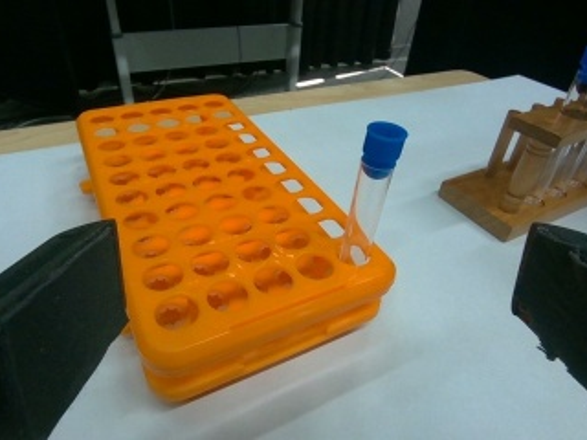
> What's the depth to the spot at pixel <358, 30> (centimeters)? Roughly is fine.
About 240 centimeters.
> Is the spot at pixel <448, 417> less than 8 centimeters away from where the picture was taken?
No.
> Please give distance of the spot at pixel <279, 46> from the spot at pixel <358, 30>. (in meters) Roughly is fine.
About 0.84 meters.
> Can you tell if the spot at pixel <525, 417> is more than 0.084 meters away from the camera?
Yes.
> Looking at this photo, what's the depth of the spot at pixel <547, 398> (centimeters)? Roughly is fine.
About 20 centimeters.
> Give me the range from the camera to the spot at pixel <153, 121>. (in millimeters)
About 303 millimeters.
